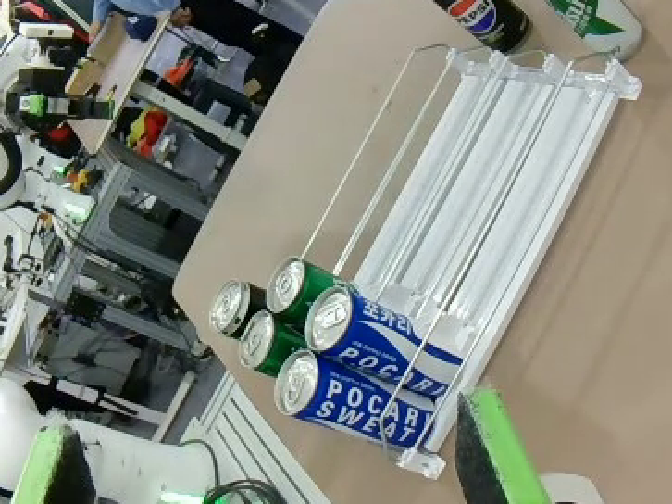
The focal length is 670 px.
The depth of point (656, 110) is 507 millimeters.
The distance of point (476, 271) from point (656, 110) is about 212 millimeters.
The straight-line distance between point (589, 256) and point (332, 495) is 331 millimeters.
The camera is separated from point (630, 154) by 514 millimeters.
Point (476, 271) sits 591 millimeters from the camera.
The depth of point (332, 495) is 626 millimeters.
